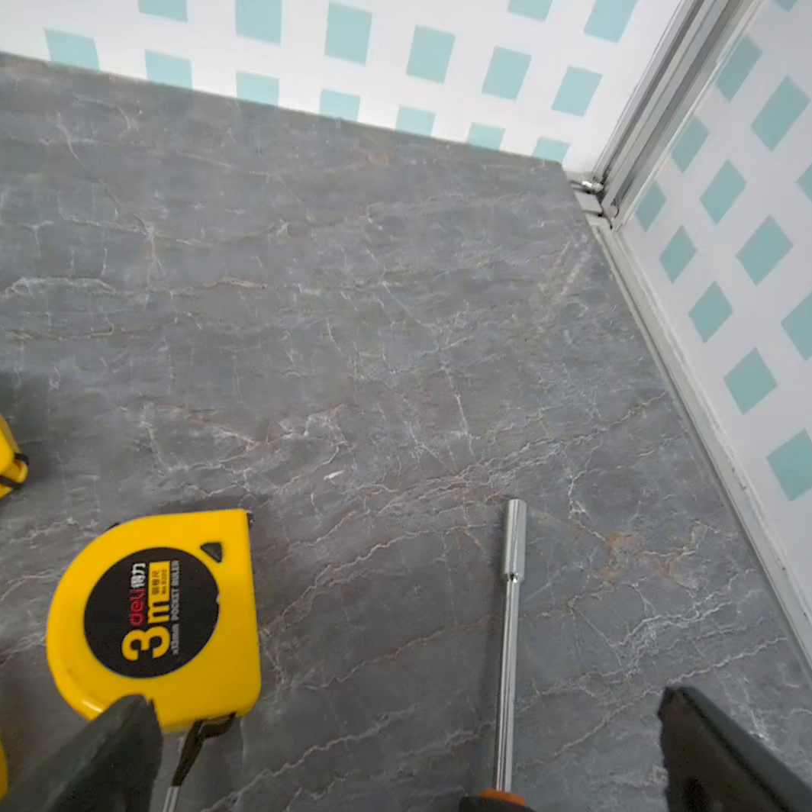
The lateral correction needed for the screwdriver at <508, 650> is to the right.
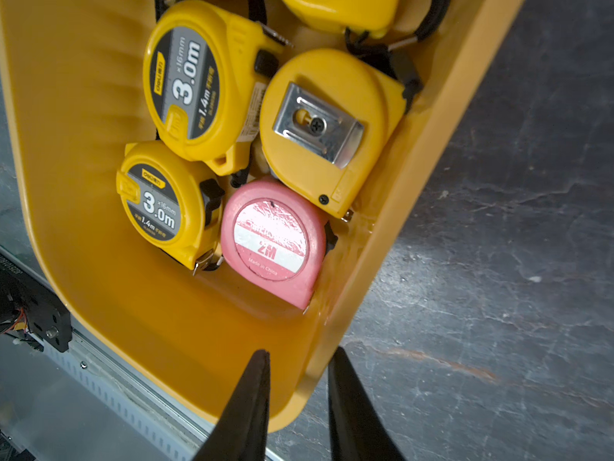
The lateral correction needed for the pink tape measure at <272, 239> is to the left.
